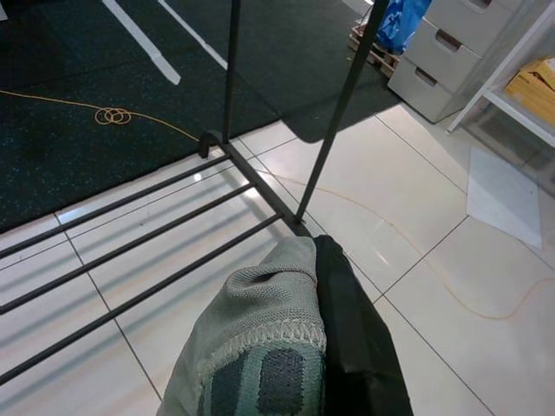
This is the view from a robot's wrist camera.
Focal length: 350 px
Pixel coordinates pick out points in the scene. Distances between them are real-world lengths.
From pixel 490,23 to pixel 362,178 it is 644 mm.
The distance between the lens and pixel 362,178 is 1126 mm.
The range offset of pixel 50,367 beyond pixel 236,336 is 572 mm.
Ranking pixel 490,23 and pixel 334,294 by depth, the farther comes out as pixel 490,23.
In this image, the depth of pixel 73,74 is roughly 1066 mm.
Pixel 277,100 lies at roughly 1224 mm from the camera.
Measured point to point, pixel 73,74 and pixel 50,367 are 850 mm apart.
